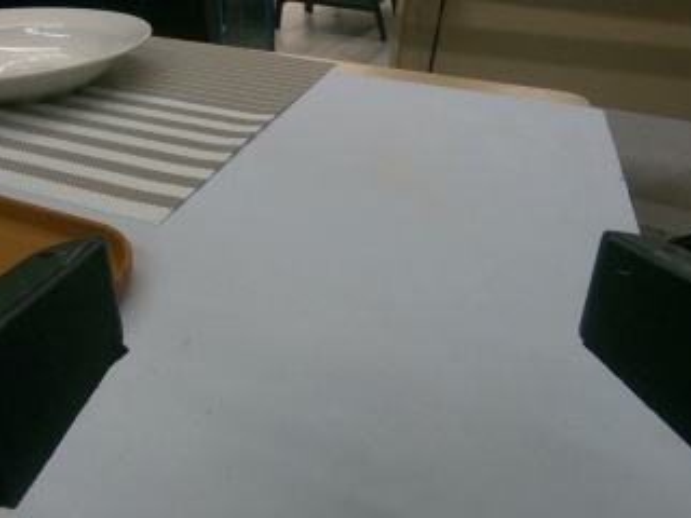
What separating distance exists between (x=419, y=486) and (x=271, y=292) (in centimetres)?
9.8

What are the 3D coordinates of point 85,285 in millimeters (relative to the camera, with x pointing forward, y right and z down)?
(67, -39, 4)

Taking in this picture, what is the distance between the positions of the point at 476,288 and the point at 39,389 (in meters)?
0.182

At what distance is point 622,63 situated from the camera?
52.58 inches

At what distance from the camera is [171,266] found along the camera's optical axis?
0.212 metres

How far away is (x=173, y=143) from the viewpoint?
0.307 m

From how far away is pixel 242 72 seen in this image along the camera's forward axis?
0.426 m

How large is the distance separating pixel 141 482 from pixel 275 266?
107 millimetres

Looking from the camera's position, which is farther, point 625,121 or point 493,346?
point 625,121

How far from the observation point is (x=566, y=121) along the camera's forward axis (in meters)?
0.371

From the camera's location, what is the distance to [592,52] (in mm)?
1334

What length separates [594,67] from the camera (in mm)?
1355

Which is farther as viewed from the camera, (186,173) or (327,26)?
(327,26)

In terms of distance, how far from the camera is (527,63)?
1.386 metres

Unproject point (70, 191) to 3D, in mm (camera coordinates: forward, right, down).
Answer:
(255, -156, -39)

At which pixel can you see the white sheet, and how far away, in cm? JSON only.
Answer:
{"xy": [400, 268], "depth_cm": 22.0}

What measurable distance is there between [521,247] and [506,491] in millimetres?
129

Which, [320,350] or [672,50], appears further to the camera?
[672,50]
